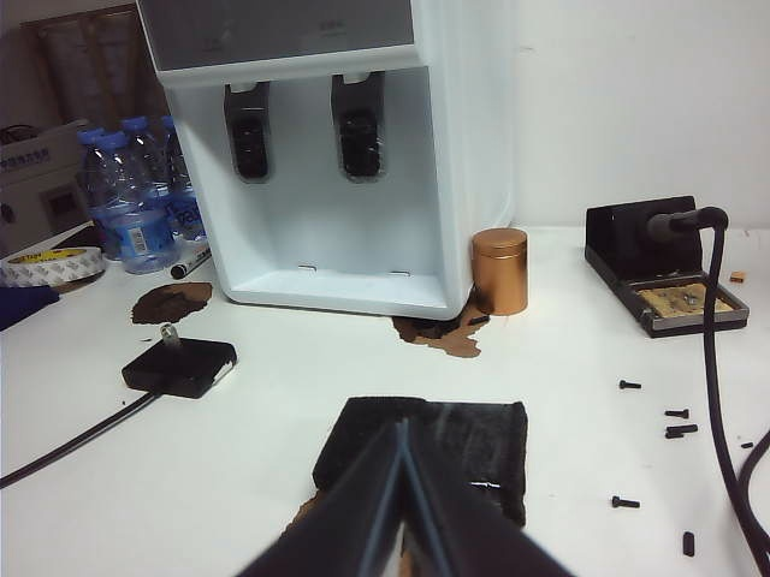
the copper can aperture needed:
4.4 cm
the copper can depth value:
44.9 cm
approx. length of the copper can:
7.4 cm
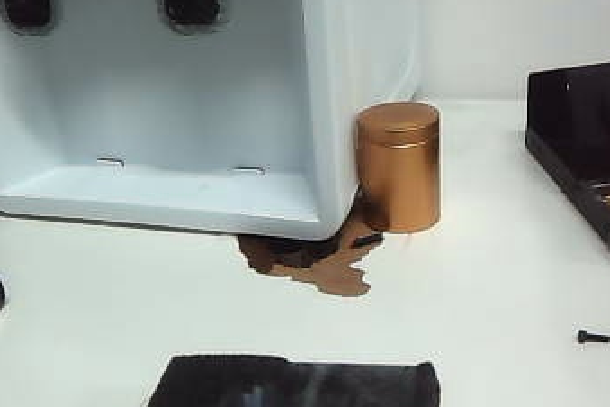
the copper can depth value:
45.1 cm
